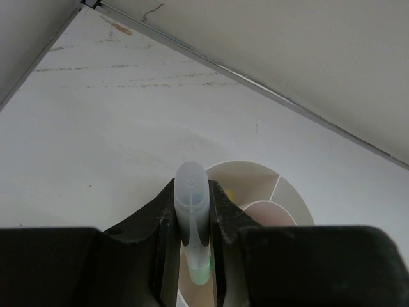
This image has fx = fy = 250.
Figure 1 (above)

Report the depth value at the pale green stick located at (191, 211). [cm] 10.1 centimeters.
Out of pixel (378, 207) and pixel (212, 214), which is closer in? Pixel (212, 214).
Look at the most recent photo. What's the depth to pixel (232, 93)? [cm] 38.9 centimeters.
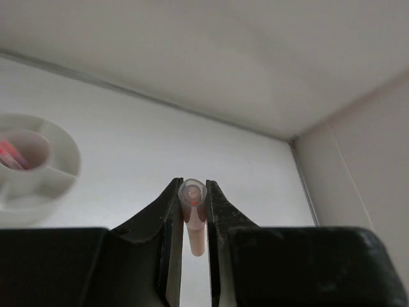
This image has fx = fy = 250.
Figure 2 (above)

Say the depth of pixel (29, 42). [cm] 49.4 centimeters.
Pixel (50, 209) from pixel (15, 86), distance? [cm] 26.5 centimeters.
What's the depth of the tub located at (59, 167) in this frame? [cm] 38.3 centimeters.
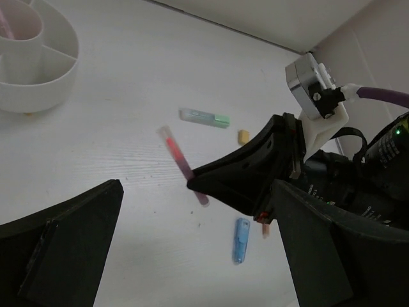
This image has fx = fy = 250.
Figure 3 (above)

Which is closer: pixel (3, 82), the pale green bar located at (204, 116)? Pixel (3, 82).
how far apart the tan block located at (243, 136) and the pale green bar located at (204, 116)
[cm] 10.5 centimeters.
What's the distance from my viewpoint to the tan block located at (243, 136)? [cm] 57.9 centimeters.
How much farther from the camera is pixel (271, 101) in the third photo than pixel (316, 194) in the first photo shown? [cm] 31.7 centimeters.
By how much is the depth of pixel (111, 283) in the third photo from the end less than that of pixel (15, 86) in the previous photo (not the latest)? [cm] 42.3 centimeters.
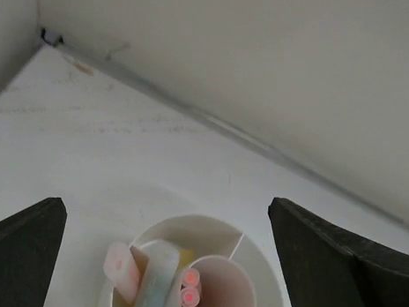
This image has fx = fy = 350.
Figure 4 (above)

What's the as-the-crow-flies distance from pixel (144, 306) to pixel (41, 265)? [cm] 14.6 centimeters.
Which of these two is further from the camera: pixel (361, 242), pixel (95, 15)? Pixel (95, 15).
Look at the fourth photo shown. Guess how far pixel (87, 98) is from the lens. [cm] 42.8 centimeters.
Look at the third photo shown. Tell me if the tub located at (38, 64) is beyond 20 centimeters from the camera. Yep.
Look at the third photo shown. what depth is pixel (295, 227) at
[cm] 11.2 centimeters.
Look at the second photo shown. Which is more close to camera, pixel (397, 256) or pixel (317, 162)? Pixel (397, 256).
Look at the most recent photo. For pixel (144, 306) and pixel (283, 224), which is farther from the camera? Pixel (144, 306).
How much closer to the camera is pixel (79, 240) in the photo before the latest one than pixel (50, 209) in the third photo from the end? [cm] 27.3 centimeters.
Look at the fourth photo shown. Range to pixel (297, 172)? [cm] 51.5 centimeters.
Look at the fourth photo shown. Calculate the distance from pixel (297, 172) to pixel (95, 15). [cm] 35.1 centimeters.
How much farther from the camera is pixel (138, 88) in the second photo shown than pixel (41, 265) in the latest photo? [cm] 52.0 centimeters.
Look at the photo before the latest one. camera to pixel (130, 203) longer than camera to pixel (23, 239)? Yep.
